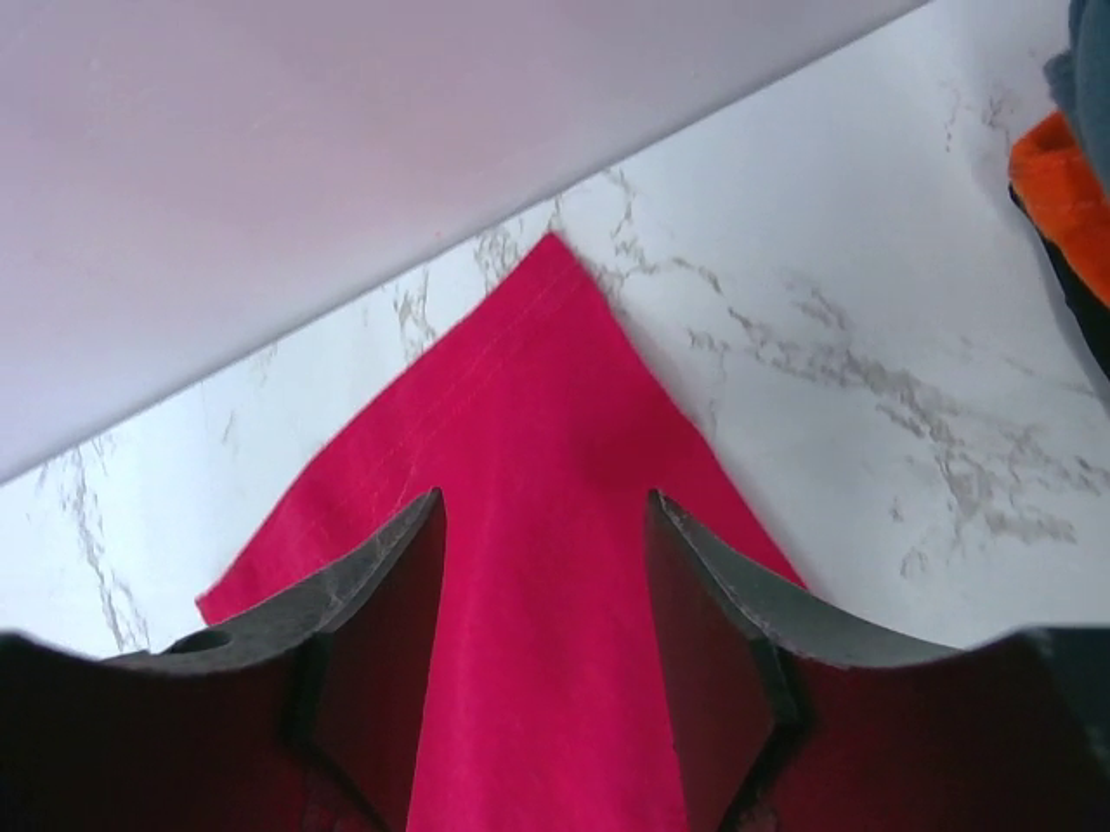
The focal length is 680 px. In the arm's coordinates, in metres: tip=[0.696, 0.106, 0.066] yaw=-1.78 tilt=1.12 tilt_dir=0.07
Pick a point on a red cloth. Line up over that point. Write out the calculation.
Red cloth: at (533, 415)
Where the gripper would land: (612, 517)
Error right in the image ~ -0.024 m
Error up in the image ~ 0.030 m
Image right, in the arm's axes = (cos(yaw), sin(yaw)) = (cos(-1.78), sin(-1.78)) = (-0.208, -0.978)
Image up, in the arm's axes = (-sin(yaw), cos(yaw)) = (0.978, -0.208)
Move = error right * image right + error up * image up = -0.024 * (-0.208, -0.978) + 0.030 * (0.978, -0.208) = (0.034, 0.017) m
New position = tip + move = (0.696, 0.106) + (0.034, 0.017) = (0.730, 0.123) m
Length of the move = sqrt(0.034**2 + 0.017**2) = 0.038 m
Lined up to begin with (within 0.02 m)? 0.038 >= 0.02, so no
